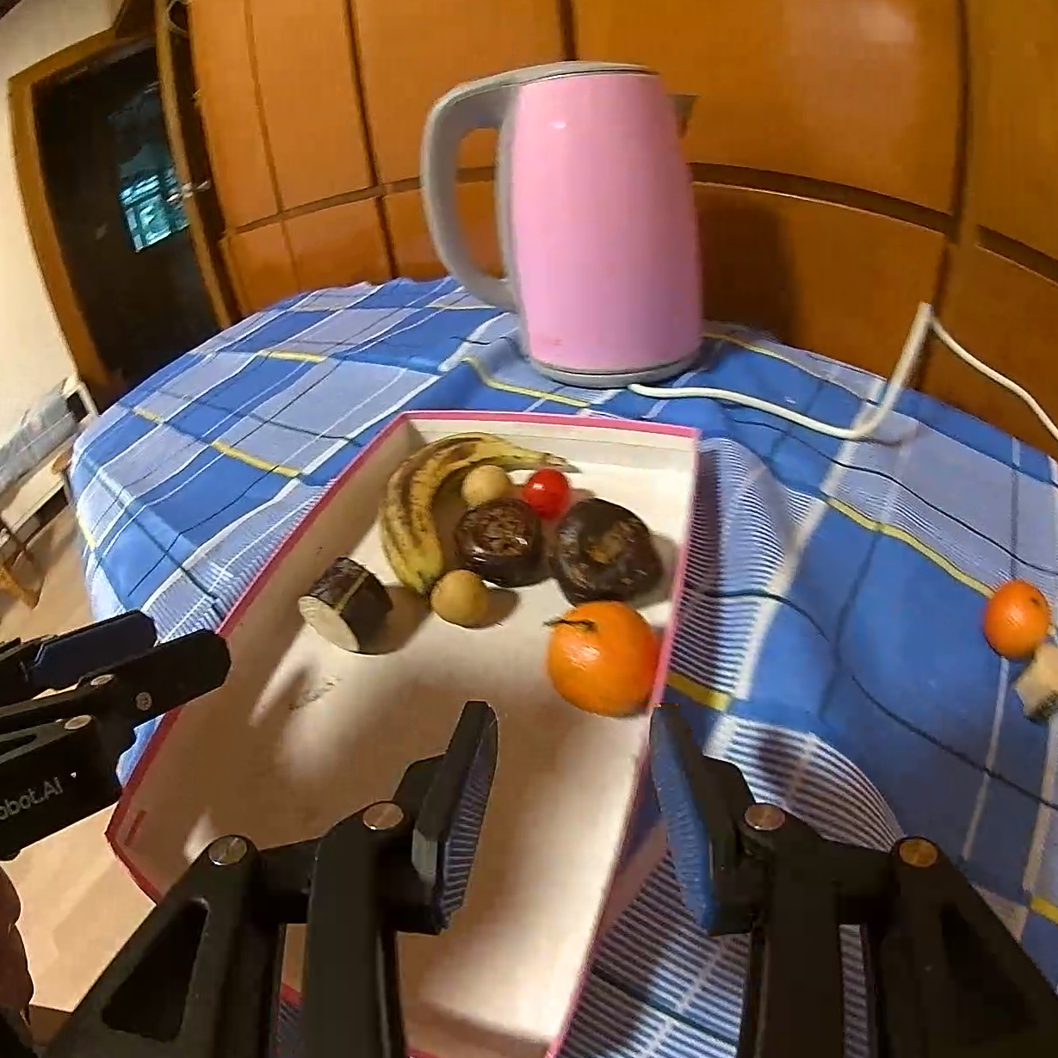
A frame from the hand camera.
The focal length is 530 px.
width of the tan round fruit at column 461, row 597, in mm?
About 24 mm

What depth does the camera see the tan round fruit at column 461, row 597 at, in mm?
About 214 mm

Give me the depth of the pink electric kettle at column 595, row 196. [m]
About 0.269 m

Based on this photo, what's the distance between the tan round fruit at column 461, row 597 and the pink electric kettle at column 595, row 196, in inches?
About 10.1 in

